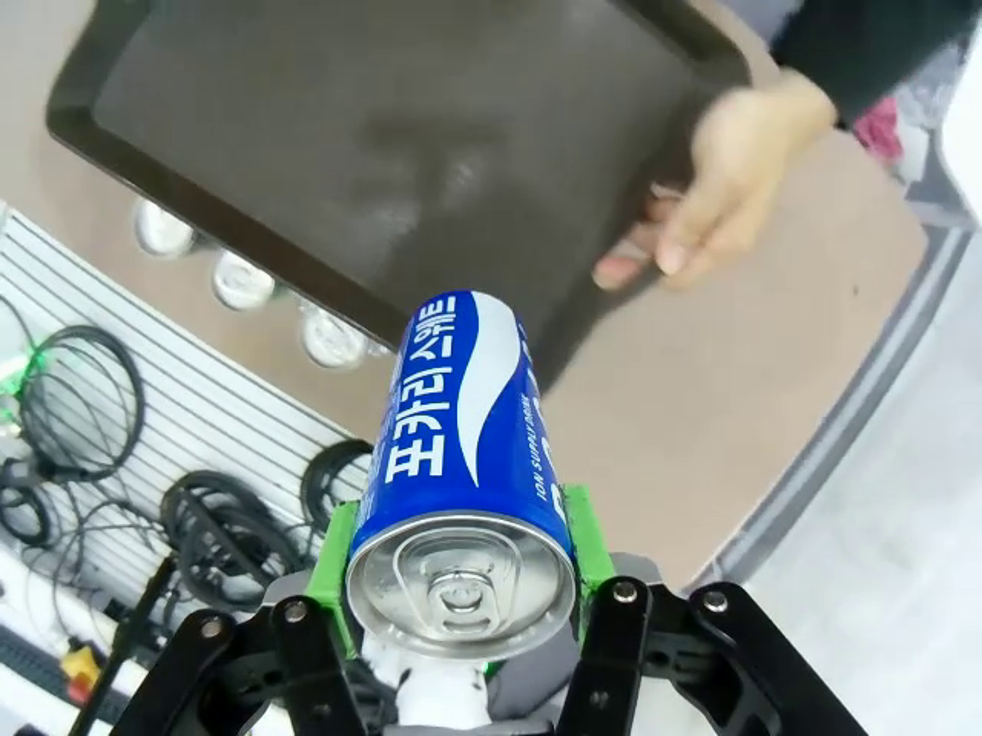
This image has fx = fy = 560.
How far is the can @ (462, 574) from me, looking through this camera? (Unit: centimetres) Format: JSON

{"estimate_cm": 11.7}

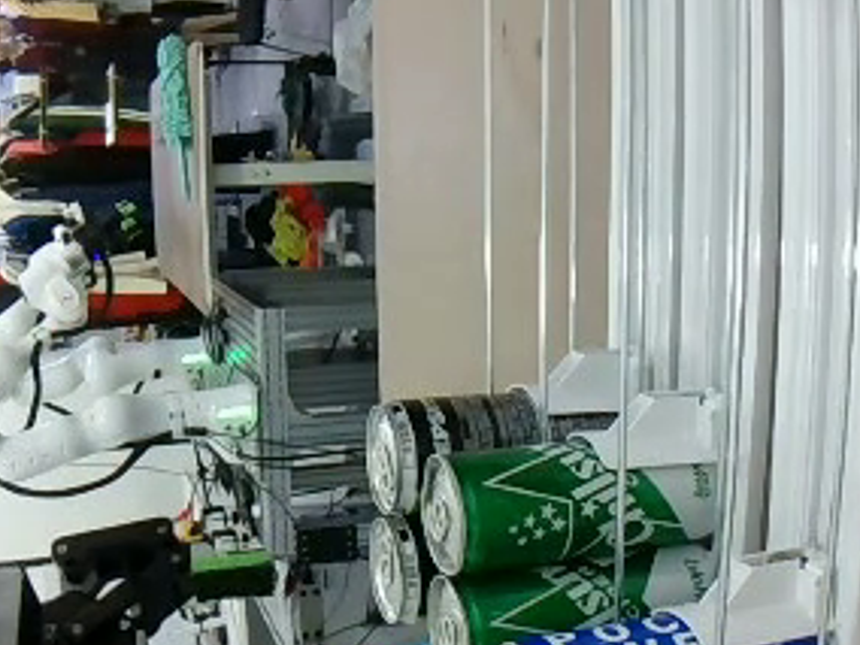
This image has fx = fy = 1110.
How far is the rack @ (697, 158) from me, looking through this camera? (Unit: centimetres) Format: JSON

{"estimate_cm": 49.0}

